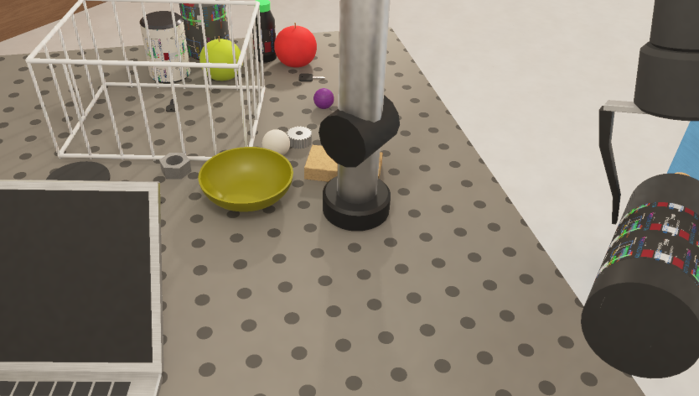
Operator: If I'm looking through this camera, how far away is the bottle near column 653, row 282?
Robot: 46.1 centimeters
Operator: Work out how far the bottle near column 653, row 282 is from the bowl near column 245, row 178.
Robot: 58.5 centimeters
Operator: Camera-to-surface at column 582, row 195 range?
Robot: 237.2 centimeters
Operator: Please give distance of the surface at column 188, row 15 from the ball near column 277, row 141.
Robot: 38.1 centimeters
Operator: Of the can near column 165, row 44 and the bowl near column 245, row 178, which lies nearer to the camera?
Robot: the bowl
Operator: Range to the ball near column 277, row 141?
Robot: 91.4 centimeters
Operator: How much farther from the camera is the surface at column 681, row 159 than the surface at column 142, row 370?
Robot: 110.1 centimeters
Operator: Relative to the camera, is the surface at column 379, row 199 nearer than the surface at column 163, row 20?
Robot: yes
